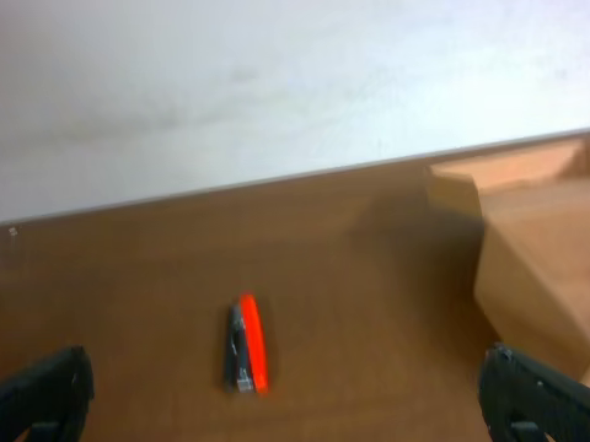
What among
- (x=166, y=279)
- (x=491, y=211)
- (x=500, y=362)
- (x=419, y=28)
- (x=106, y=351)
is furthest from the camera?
(x=419, y=28)

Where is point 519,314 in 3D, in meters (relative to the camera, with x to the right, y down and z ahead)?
(0.186, 0.078, 0.333)

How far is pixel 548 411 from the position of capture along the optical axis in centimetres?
7.1

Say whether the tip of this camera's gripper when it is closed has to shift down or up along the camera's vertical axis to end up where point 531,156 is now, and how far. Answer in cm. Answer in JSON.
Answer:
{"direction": "up", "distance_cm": 11.1}

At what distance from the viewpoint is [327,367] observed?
1.215 feet

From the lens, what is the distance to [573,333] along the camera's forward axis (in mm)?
270

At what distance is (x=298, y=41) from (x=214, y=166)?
225mm

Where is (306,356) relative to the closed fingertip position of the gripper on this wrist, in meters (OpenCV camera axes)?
(0.014, 0.096, 0.287)

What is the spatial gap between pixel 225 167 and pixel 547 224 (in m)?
0.442

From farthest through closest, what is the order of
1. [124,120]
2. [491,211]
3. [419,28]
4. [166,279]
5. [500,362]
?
[124,120] > [419,28] > [166,279] > [491,211] > [500,362]

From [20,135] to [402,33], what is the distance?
563 mm

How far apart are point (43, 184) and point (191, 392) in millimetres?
453

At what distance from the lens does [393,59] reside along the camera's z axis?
55.2cm

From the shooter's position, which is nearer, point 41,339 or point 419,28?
point 41,339

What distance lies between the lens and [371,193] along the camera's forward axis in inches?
22.82

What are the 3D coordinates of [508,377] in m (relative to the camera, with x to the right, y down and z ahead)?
(0.045, 0.033, 0.084)

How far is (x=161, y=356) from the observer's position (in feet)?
1.323

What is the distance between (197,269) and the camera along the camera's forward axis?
50.1 centimetres

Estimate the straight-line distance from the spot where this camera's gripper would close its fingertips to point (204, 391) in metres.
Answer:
0.310

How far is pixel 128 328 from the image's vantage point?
1.439ft

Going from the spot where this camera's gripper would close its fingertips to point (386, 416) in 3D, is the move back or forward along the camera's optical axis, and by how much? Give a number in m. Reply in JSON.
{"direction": "forward", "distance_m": 0.233}

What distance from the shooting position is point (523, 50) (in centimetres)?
55.8

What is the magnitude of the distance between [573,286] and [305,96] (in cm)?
40.0

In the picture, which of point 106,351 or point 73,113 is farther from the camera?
point 73,113

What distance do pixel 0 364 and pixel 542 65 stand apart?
0.787 metres

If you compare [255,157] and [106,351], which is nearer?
[106,351]

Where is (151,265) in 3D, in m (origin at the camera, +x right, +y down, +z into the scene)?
(-0.188, 0.059, 0.519)
